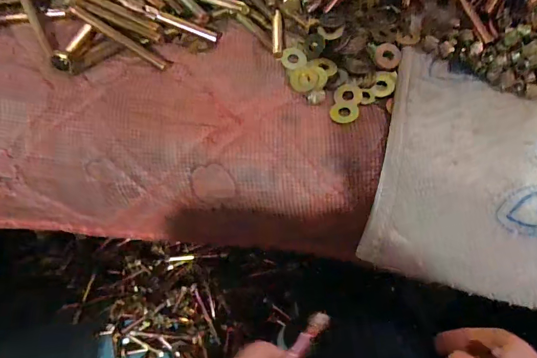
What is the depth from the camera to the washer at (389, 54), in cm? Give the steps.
Opposite edges: (373, 56), (401, 56)
Physical span parallel to the image plane: about 2.6 cm
Span in the image = 401 - 373 = 28 px
Focal length: about 380 px
Depth = focal length * physical span / span in the image = 380 * 2.6 / 28 = 35.3 cm
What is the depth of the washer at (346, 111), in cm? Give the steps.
Opposite edges: (329, 112), (359, 112)
Physical span parallel to the image plane: about 2.6 cm
Span in the image = 359 - 329 = 30 px
Depth = focal length * physical span / span in the image = 380 * 2.6 / 30 = 32.9 cm
